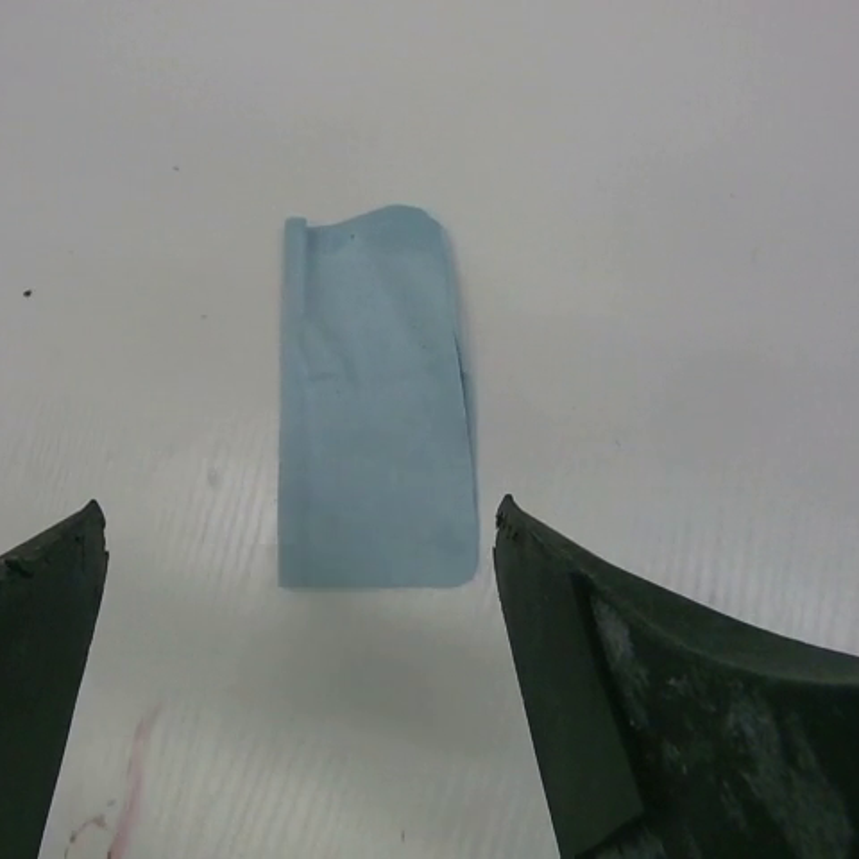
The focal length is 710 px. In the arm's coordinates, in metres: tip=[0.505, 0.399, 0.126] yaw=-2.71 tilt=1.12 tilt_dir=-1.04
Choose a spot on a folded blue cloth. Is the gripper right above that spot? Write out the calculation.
Folded blue cloth: at (376, 403)
Going straight down, the gripper lands at: (367, 554)
Offset right in the picture: about 0.005 m
Offset up in the picture: about 0.052 m
Picture right, in the arm's axes = (cos(yaw), sin(yaw)) = (cos(-2.71), sin(-2.71)) = (-0.908, -0.418)
Picture up, in the arm's axes = (-sin(yaw), cos(yaw)) = (0.418, -0.908)
Move = offset right * picture right + offset up * picture up = 0.005 * (-0.908, -0.418) + 0.052 * (0.418, -0.908) = (0.017, -0.049) m
Target = tip + move = (0.505, 0.399) + (0.017, -0.049) = (0.522, 0.350) m
Distance to move = sqrt(0.017^2 + (-0.049)^2) = 0.052 m
Lined up (within 0.02 m)? 0.052 >= 0.02, so no
